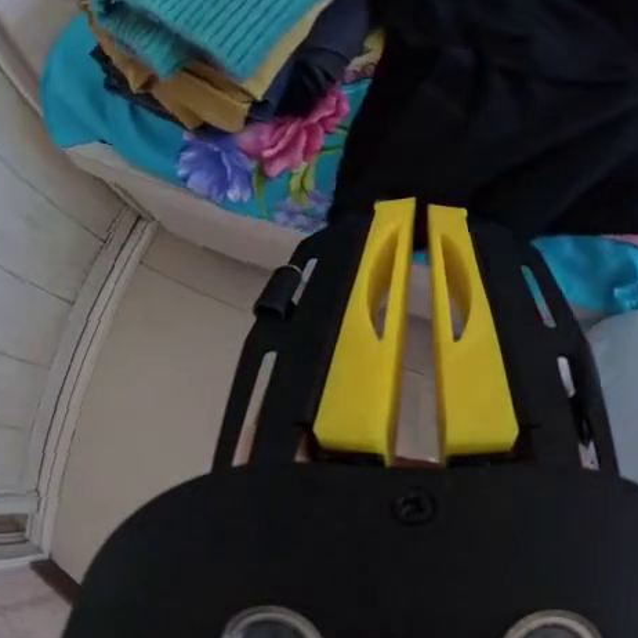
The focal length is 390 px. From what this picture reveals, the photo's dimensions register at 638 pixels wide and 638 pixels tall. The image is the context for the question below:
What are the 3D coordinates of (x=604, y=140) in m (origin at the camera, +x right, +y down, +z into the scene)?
(0.270, -0.159, 0.273)

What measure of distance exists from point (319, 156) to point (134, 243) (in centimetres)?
96.2

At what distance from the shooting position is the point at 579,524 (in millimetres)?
47

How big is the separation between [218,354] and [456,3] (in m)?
0.97

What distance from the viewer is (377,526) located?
5.5 centimetres

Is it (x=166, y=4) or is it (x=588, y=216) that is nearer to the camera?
(x=166, y=4)

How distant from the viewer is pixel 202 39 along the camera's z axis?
23.7cm

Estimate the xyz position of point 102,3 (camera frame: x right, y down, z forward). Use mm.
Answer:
(-206, -236, 236)

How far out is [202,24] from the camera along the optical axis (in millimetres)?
234

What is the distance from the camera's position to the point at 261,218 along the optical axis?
45.6 centimetres

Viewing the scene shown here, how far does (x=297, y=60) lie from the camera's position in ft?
1.18

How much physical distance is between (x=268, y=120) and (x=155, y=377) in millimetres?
913

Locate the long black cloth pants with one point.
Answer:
(590, 91)

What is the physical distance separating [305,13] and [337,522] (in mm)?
339

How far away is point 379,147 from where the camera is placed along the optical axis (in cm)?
34.8

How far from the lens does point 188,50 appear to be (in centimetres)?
25.7

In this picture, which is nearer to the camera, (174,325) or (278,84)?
(278,84)

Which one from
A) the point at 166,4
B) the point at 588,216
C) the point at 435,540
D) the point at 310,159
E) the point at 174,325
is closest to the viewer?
the point at 435,540
